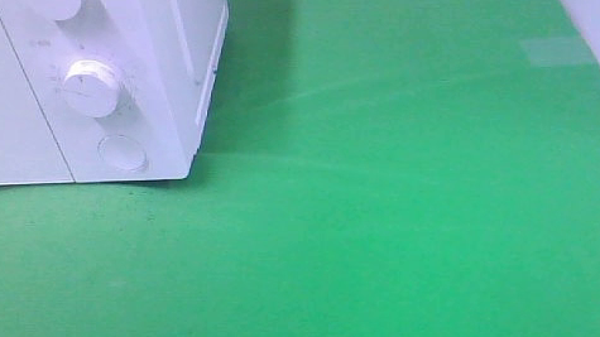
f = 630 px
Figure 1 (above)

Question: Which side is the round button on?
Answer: left

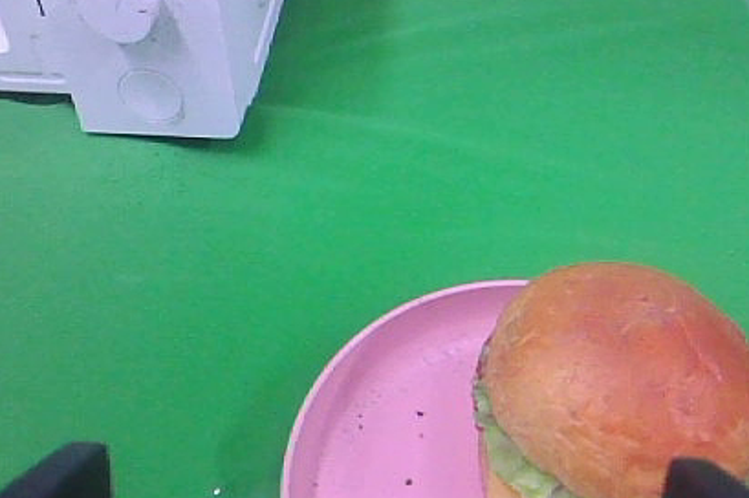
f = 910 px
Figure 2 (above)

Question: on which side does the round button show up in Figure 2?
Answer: left

